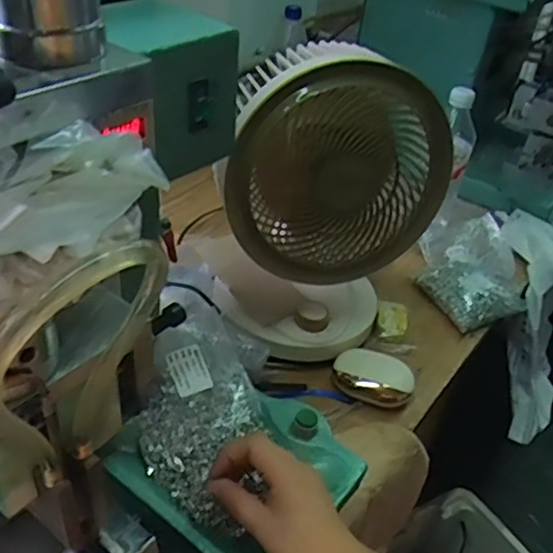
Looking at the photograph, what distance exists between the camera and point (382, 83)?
23.27 inches

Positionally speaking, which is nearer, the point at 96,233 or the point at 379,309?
the point at 96,233

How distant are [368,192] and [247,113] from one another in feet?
0.468

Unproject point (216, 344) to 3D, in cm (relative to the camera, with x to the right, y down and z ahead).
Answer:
(-5.7, 6.5, 58.6)

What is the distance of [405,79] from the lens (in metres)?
0.580

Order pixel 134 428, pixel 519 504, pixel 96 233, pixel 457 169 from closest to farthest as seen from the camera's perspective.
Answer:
pixel 96 233 < pixel 134 428 < pixel 457 169 < pixel 519 504

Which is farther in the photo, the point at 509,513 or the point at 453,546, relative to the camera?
the point at 509,513

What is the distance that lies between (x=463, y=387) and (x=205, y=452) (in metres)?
1.018

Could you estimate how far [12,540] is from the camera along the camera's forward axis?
32.2 cm

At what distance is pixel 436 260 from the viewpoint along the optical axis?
88.6cm

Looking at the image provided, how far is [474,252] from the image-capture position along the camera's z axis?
893mm

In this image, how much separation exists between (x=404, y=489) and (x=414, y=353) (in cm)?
15.6

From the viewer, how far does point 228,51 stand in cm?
36.3

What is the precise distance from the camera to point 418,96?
1.894 ft

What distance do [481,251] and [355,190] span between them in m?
0.377

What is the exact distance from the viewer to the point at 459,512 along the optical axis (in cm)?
112.4

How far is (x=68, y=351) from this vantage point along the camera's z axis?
28.5 centimetres

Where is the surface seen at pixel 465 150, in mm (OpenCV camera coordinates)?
(271, -181, 889)

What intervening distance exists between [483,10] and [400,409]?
63.8 cm

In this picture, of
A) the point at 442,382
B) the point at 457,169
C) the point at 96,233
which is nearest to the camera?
the point at 96,233

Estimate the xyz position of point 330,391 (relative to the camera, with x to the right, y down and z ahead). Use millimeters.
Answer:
(59, 125, 673)

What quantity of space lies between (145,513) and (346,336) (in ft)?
1.013
